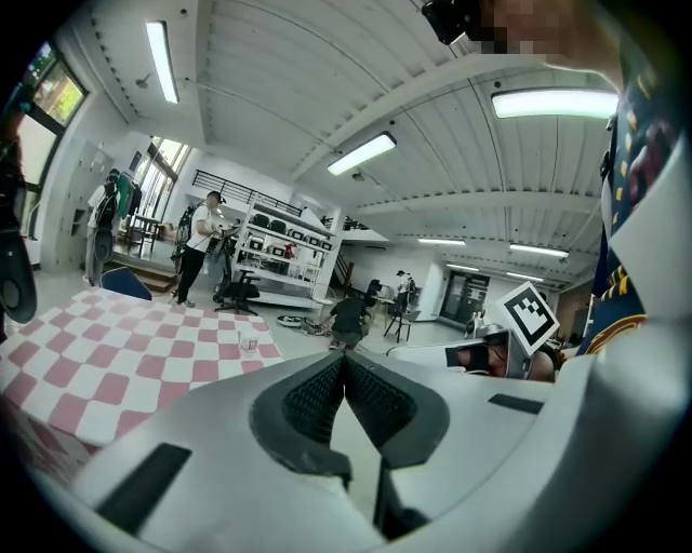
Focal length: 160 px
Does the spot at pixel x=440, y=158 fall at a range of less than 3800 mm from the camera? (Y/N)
Y
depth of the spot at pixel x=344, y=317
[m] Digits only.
2.175
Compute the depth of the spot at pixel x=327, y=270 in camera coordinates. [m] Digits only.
4.046
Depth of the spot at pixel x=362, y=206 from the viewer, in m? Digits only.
4.198
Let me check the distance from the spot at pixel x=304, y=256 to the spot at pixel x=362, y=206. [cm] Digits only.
340.6
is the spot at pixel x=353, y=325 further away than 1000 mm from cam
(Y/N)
Y
